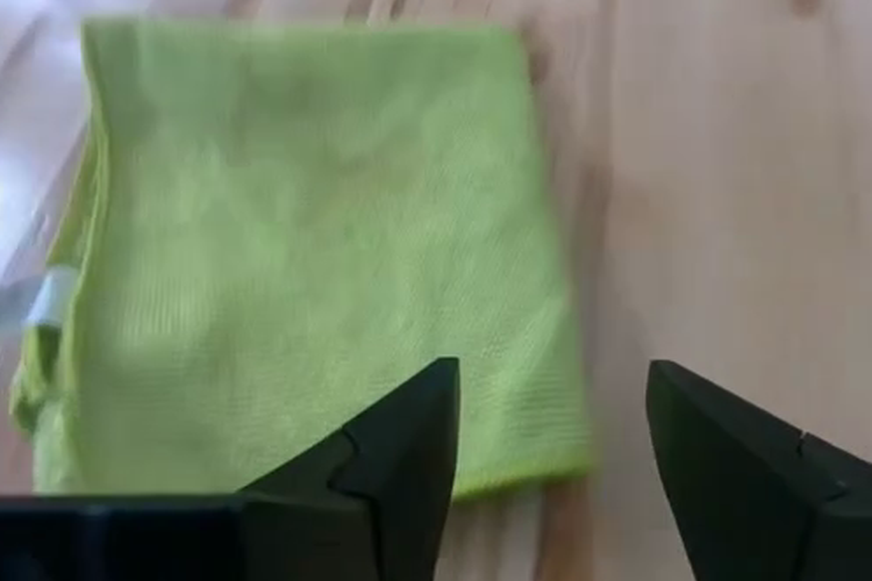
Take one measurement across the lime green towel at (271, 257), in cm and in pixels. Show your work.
True size ≈ 16.0 cm
Opposite edges: (51, 255), (561, 260)
Apparent size = √((561 - 51)² + (260 - 255)²) = 510 px
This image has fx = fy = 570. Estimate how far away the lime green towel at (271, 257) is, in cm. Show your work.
Distance from the camera = focal length × true size / apparent size = 570 × 16.0 / 510 = 17.9 cm
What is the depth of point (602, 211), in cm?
18.6
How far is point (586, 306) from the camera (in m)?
0.17
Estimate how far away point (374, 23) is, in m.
0.22
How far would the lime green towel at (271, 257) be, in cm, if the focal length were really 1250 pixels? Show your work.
Distance from the camera = focal length × true size / apparent size = 1250 × 16.0 / 510 = 39.2 cm
